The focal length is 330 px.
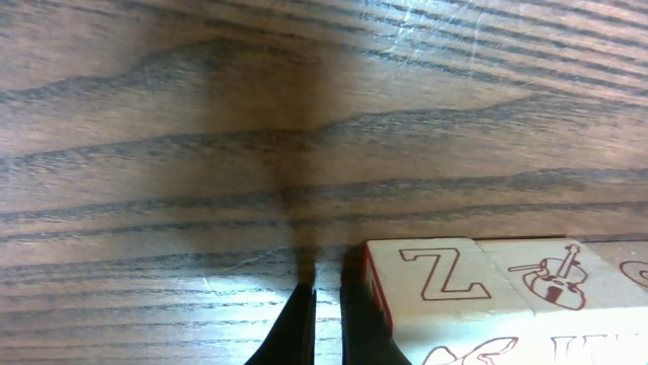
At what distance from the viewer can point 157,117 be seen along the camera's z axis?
0.242 ft

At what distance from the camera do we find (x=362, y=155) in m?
0.08

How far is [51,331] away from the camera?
0.10 metres

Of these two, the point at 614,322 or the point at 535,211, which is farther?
the point at 535,211

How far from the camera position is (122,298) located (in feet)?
0.30

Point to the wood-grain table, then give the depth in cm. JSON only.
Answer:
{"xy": [204, 122], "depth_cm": 7.5}

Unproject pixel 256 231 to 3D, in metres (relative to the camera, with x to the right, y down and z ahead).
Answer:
(-0.018, 0.013, 0.087)

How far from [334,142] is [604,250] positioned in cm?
8.3

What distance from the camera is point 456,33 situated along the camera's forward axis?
71 millimetres

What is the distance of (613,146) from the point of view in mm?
84

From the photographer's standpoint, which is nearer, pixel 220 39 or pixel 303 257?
pixel 220 39

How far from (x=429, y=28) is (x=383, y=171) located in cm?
3.4

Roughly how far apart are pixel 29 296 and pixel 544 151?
144 mm

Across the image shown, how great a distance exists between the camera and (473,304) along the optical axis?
0.216 feet

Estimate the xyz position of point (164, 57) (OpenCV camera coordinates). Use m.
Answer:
(-0.034, -0.026, 0.069)

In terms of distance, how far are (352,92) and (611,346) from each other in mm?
78

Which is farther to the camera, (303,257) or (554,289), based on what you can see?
(303,257)

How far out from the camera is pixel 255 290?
0.10m
